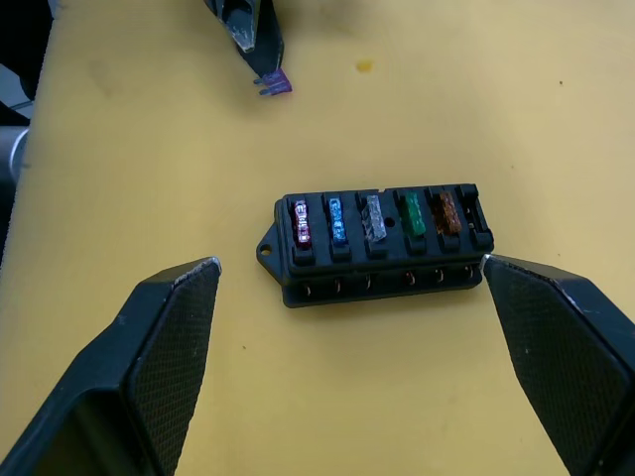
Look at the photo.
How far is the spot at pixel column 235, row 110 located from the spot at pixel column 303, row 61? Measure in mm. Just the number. 55
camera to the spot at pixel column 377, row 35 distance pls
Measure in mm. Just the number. 248
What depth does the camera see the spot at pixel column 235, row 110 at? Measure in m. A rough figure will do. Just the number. 0.21
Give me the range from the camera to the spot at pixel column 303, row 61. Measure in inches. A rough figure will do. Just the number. 9
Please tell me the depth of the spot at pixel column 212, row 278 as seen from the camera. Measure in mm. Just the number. 101
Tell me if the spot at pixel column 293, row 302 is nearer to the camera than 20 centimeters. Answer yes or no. Yes
